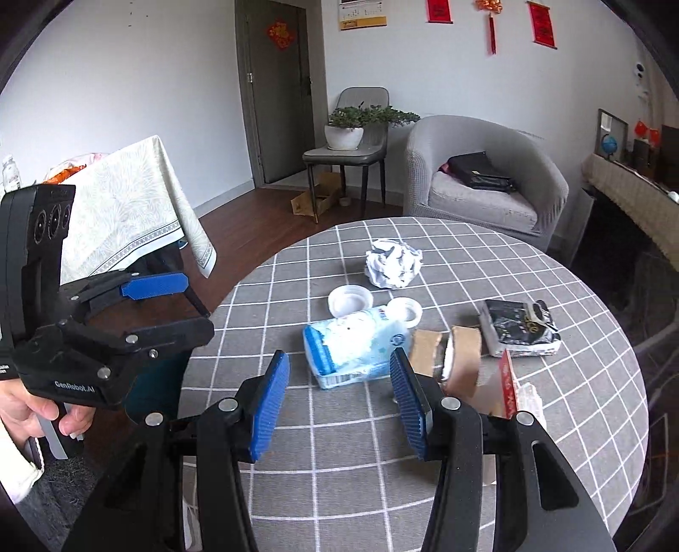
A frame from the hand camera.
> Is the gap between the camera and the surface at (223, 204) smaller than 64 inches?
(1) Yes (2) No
(2) No
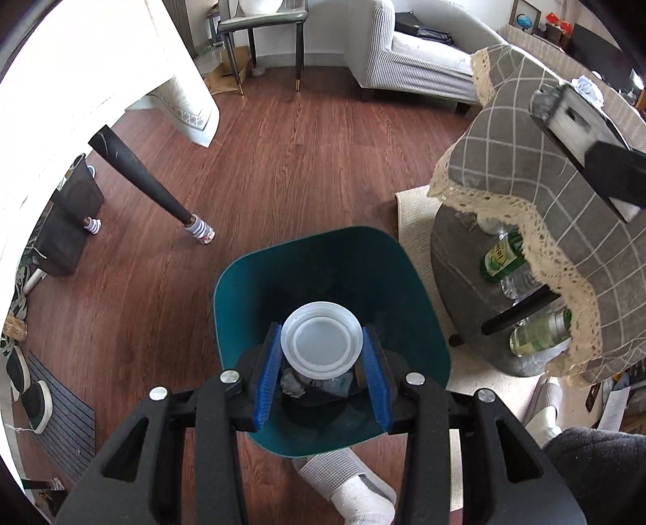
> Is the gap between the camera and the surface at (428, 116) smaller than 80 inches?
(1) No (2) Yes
(2) Yes
